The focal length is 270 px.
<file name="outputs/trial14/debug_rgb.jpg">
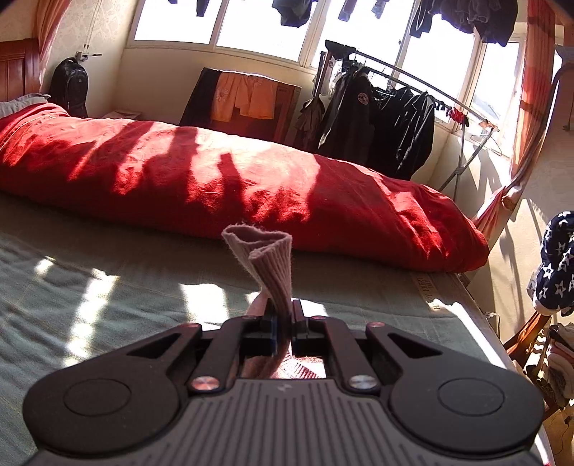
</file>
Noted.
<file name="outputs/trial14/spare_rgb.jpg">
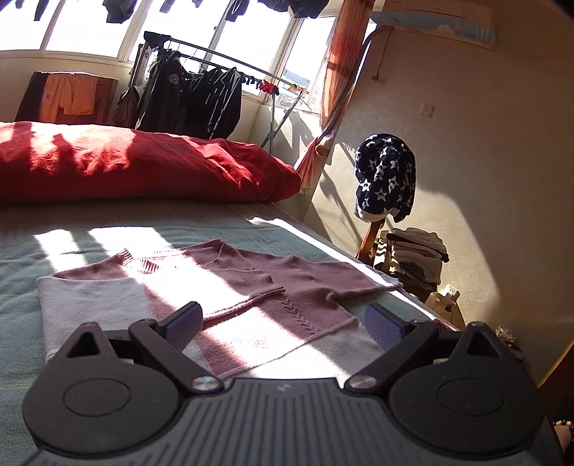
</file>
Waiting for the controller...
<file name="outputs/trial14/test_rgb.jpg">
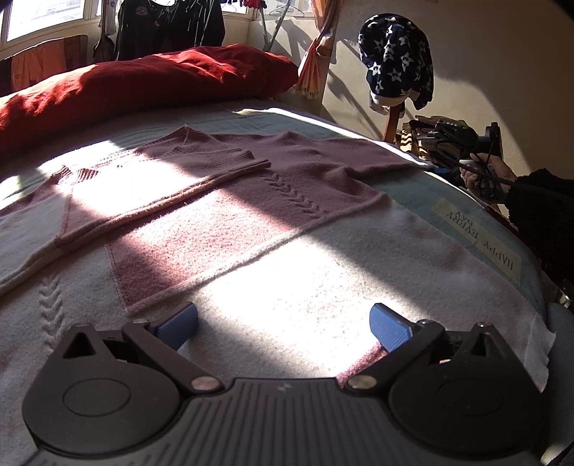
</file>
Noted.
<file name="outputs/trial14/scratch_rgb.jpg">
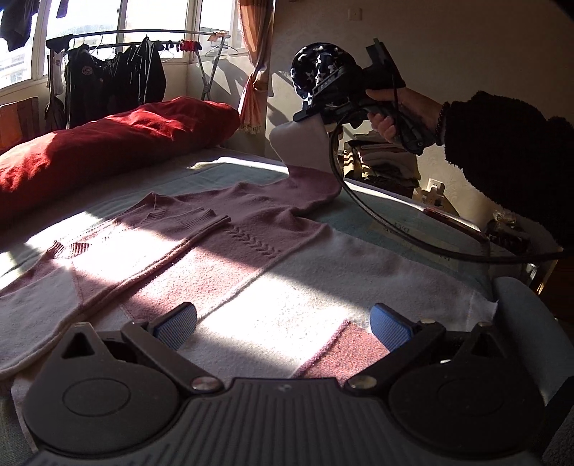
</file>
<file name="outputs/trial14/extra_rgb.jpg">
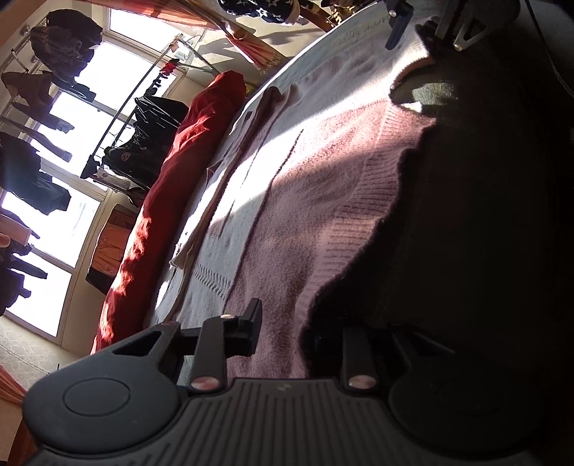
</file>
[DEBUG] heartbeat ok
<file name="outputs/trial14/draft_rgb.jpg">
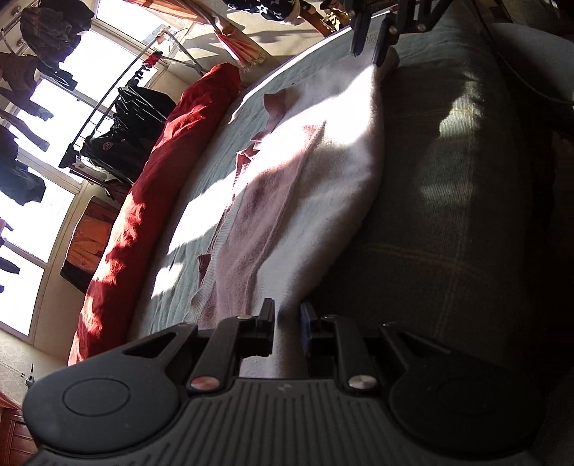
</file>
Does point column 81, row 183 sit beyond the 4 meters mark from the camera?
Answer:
No.
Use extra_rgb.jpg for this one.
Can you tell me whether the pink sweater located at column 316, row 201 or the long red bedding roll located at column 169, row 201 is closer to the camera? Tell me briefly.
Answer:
That's the pink sweater.
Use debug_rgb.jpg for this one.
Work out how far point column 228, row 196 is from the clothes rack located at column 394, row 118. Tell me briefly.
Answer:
Best guess: 1.736 meters.
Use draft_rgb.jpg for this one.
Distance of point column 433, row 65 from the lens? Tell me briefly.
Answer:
Close to 0.227 meters.
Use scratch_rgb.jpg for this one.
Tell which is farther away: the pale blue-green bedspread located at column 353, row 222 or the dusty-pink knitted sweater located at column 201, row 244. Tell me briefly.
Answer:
The pale blue-green bedspread, by depth.
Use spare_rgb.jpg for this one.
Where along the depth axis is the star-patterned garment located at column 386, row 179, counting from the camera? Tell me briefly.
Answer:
That's 1.055 meters.
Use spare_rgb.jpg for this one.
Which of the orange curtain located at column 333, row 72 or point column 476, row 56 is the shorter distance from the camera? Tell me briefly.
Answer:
The nearer one is point column 476, row 56.
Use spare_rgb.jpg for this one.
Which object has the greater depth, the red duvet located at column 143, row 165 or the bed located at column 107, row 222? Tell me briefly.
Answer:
The red duvet is further away.
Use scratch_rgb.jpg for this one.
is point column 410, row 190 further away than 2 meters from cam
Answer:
No.
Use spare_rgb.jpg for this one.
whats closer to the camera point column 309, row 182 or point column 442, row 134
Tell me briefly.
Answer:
point column 442, row 134
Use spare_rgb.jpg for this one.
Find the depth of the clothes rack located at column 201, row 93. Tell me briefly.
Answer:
I'd estimate 1.869 meters.
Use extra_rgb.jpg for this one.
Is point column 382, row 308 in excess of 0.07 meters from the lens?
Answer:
Yes.
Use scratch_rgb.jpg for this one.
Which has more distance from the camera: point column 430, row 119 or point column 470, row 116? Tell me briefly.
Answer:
I think point column 430, row 119.
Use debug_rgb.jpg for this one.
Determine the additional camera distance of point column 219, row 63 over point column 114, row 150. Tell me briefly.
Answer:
1.230 meters farther.
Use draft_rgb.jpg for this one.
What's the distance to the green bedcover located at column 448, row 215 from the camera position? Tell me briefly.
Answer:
Around 0.161 meters.
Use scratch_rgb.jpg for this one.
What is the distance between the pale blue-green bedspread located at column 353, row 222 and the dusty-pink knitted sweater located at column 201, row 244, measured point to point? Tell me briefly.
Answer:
About 0.243 meters.
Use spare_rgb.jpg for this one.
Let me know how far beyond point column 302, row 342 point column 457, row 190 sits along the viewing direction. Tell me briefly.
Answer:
It's 0.958 meters farther away.
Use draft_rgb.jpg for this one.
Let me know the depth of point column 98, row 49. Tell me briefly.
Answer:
Close to 1.751 meters.
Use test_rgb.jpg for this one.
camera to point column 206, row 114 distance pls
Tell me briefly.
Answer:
It's roughly 0.534 meters from the lens.
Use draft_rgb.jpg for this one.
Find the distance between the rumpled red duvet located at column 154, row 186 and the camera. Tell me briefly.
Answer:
It's roughly 0.751 meters from the lens.
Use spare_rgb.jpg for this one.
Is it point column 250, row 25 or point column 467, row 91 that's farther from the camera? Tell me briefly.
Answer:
Point column 250, row 25 is further away.
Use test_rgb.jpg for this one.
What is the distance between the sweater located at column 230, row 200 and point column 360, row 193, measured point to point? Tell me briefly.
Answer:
Somewhere around 0.151 meters.
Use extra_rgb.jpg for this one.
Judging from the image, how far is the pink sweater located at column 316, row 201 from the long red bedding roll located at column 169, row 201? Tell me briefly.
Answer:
That's roughly 0.728 meters.
